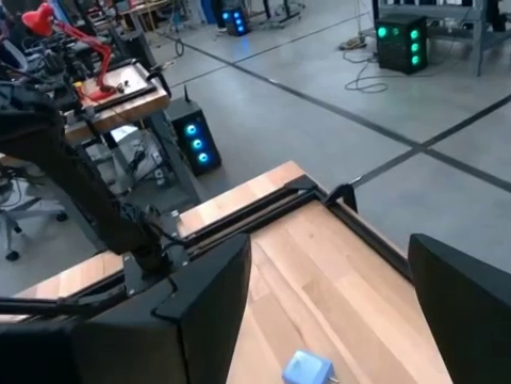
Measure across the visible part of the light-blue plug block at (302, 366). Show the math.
Actual span ≈ 6.3 cm
Edges: (286, 366), (332, 366)
Span in pixels = 332 − 286 = 46 px
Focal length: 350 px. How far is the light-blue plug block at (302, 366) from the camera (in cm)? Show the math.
Depth = focal length × actual span ÷ span in pixels = 350 × 6.3 ÷ 46 = 47.9 cm
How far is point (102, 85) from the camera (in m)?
1.915
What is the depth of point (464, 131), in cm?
243.7
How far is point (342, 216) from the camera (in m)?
0.714
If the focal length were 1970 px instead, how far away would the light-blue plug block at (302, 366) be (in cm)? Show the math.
Depth = focal length × actual span ÷ span in pixels = 1970 × 6.3 ÷ 46 = 269.8 cm
